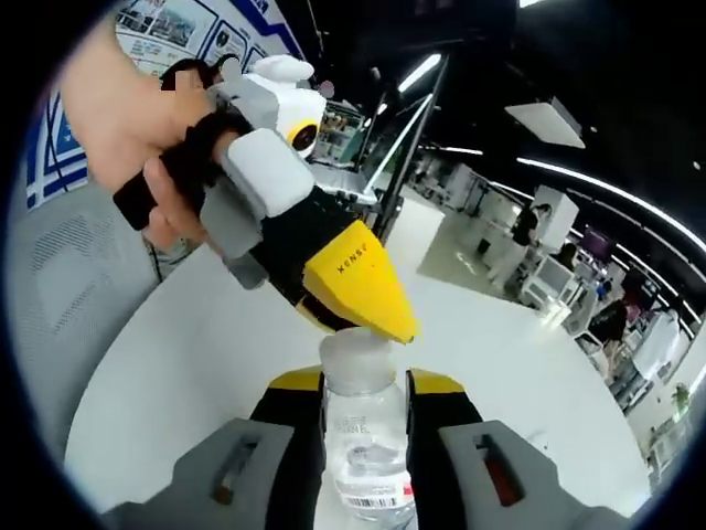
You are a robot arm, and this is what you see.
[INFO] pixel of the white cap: (x=355, y=356)
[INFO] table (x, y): (x=188, y=331)
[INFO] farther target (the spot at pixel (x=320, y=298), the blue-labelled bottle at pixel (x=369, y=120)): No blue-labelled bottle in this image.
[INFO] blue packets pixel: Not visible.
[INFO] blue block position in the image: Not in the image.
